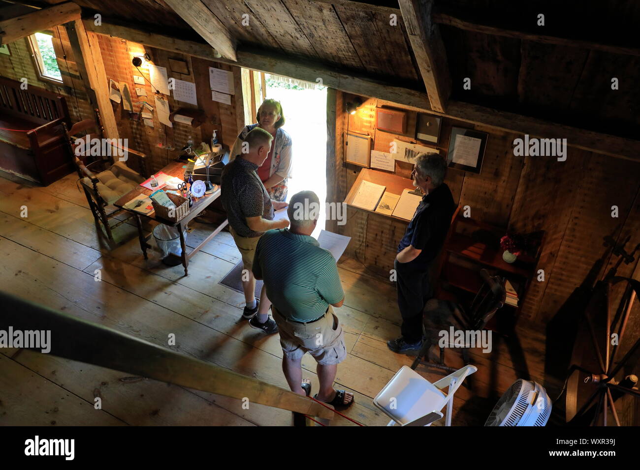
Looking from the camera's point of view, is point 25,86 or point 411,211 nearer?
point 411,211

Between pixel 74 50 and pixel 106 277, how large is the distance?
283 cm

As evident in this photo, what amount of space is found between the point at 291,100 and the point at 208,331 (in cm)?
567

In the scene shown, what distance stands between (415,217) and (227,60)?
234 cm

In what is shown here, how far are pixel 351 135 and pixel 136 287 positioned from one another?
2.77 metres

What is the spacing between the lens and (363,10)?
2.94m

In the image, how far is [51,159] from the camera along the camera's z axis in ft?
20.9

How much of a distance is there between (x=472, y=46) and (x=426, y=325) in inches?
83.6

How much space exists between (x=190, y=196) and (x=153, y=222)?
4.38 feet

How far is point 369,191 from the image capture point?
14.9ft

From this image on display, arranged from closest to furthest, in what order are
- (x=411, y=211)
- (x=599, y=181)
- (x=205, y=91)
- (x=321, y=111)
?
(x=599, y=181) → (x=411, y=211) → (x=205, y=91) → (x=321, y=111)

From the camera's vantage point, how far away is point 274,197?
476 centimetres

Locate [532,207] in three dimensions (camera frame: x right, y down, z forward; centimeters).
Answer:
(186, -24, 398)

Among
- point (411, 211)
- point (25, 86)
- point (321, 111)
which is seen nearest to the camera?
point (411, 211)

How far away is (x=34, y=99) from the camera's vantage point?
6.65 m

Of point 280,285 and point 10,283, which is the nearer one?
point 280,285

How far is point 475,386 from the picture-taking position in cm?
396

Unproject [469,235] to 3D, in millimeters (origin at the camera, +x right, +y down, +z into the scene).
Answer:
(1431, 2, 4371)

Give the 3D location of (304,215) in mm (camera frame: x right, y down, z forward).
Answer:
(-95, -119, 2785)

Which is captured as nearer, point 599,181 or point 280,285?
point 280,285

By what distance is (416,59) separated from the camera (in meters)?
3.13

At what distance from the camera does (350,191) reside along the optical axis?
4629 millimetres

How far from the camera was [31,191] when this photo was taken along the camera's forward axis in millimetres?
6281
